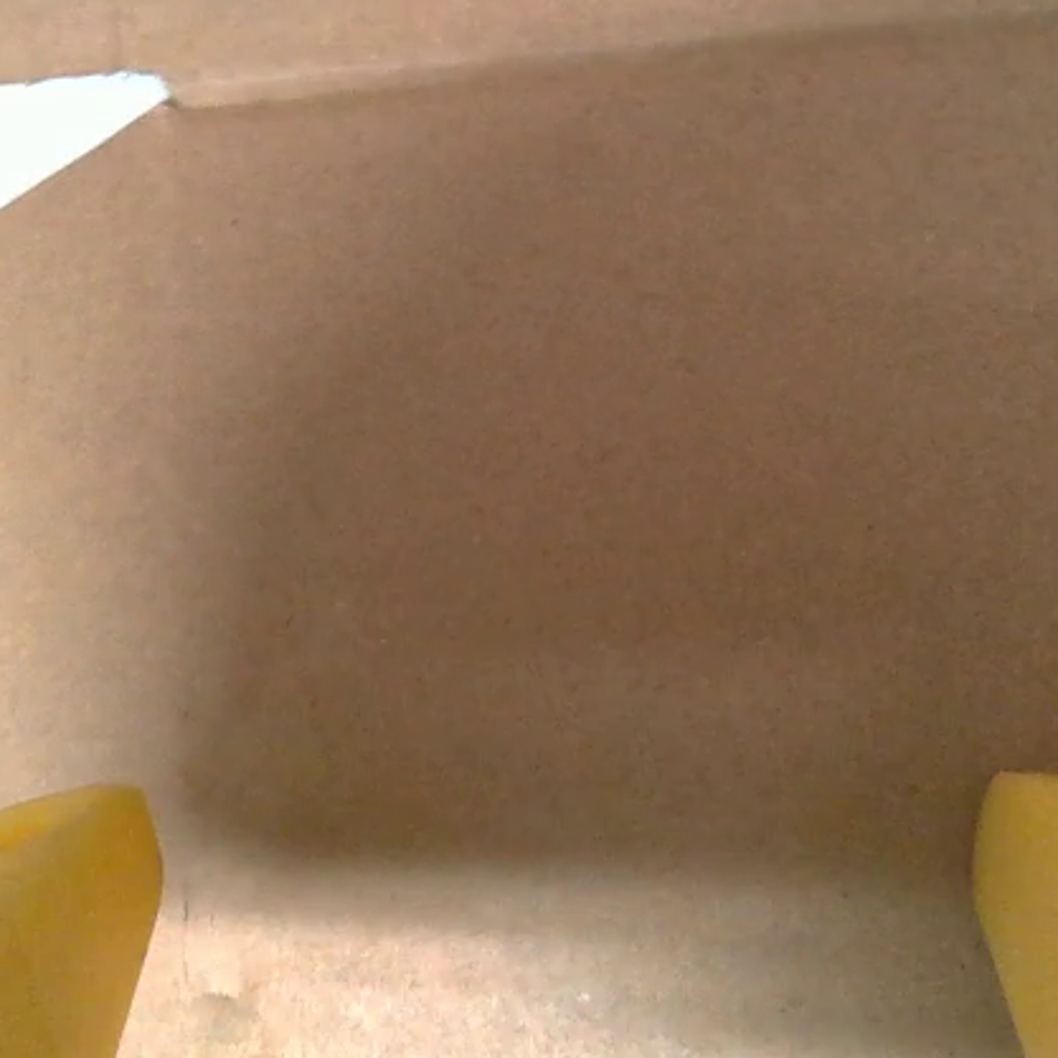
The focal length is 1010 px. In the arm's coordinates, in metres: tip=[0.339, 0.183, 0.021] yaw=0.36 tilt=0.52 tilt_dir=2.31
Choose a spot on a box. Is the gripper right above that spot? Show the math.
Box: at (686, 366)
Where the gripper would land: (576, 813)
Error right in the picture ≈ 0.011 m
Error up in the picture ≈ 0.044 m
Picture right, in the arm's axes = (cos(yaw), sin(yaw)) = (cos(0.36), sin(0.36)) = (0.936, 0.352)
Picture up, in the arm's axes = (-sin(yaw), cos(yaw)) = (-0.352, 0.936)
Move = error right × picture right + error up × picture up = 0.011 × (0.936, 0.352) + 0.044 × (-0.352, 0.936) = (-0.005, 0.045) m
New position = tip + move = (0.339, 0.183) + (-0.005, 0.045) = (0.334, 0.228) m
Distance to move = √((-0.005)² + 0.045²) = 0.045 m
Lined up (within 0.02 m)? 0.045 ≥ 0.02, so no
